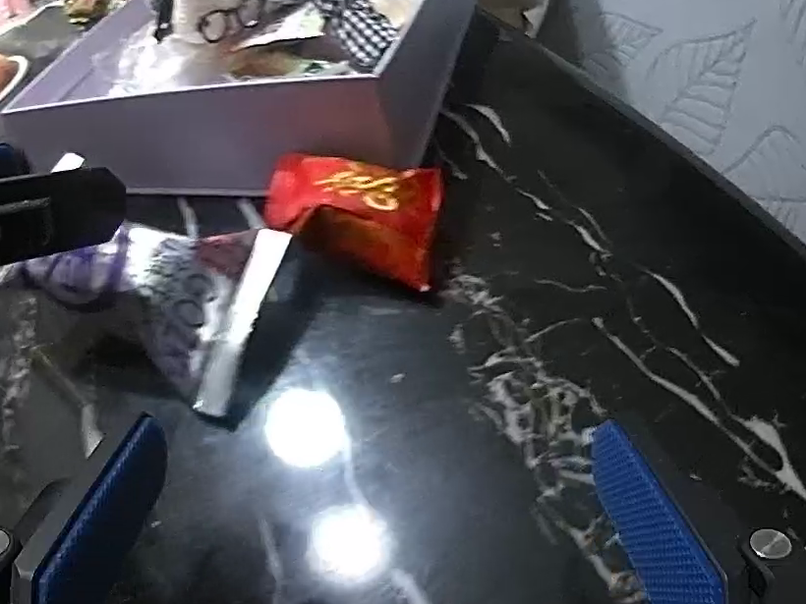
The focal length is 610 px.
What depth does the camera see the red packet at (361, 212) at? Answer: Roughly 20.7 centimeters.
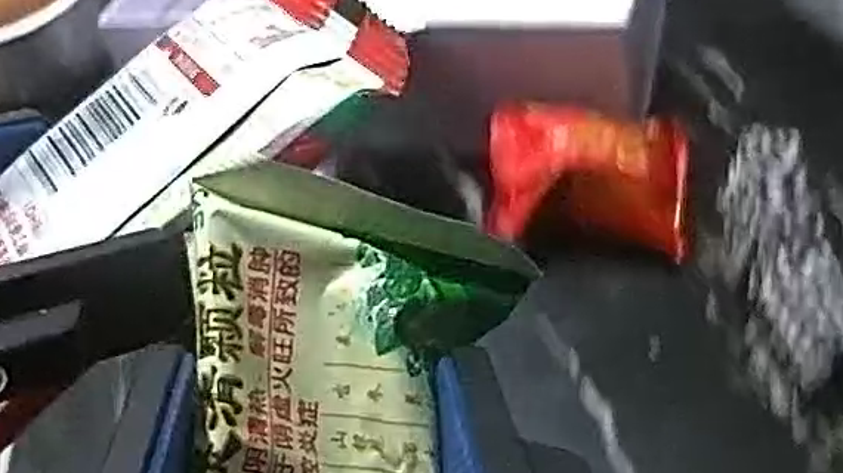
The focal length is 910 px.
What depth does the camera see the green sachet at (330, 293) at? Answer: Roughly 12.0 centimeters.
